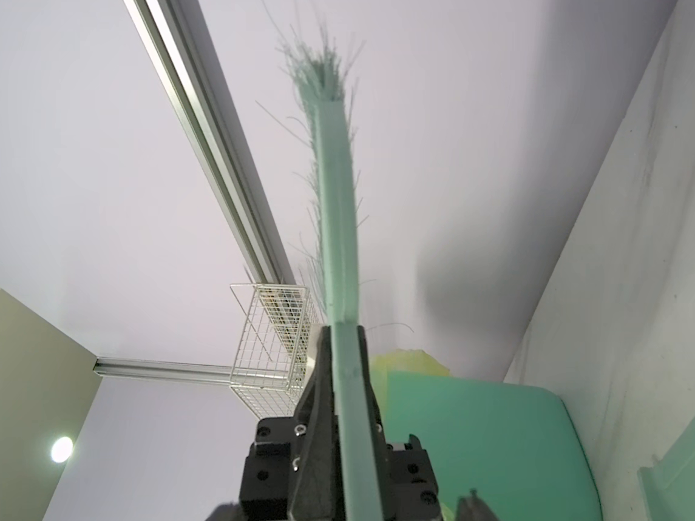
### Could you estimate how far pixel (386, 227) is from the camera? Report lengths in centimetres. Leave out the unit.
52.6

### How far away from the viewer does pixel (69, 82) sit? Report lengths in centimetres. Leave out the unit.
40.9

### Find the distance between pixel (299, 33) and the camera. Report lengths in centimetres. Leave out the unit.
35.9

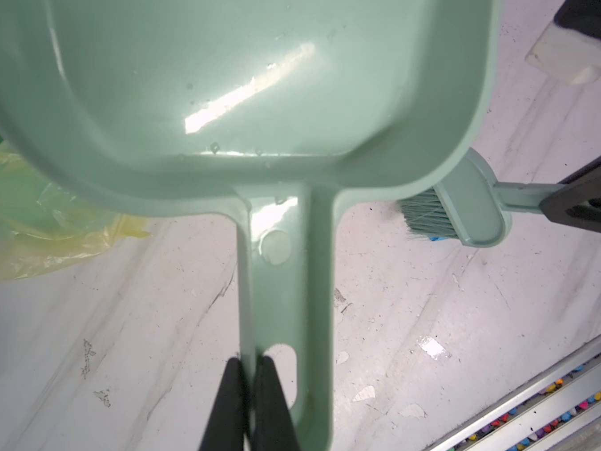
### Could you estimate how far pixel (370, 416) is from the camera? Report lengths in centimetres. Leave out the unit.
40.1

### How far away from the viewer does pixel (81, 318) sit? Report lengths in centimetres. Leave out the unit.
38.8

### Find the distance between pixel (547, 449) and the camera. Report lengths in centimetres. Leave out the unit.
41.4

